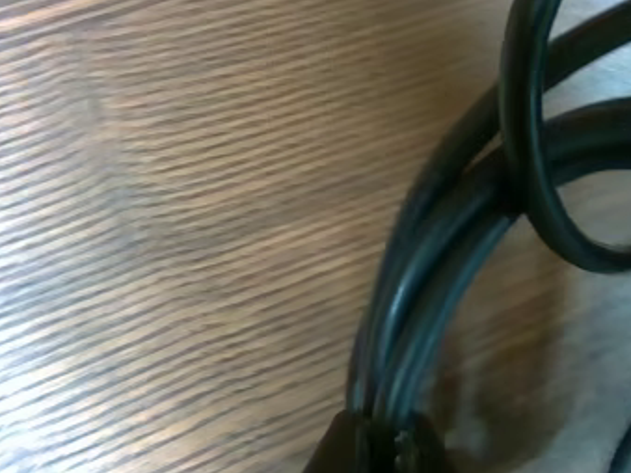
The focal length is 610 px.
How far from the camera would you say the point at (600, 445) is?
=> Looks like 167 millimetres.
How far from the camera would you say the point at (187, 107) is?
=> Looks like 128 millimetres.
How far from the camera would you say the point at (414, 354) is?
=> Looks like 85 millimetres.
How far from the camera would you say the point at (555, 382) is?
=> Looks like 160 millimetres.
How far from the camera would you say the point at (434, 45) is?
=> Looks like 138 millimetres.
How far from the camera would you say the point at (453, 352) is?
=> Looks like 151 millimetres.
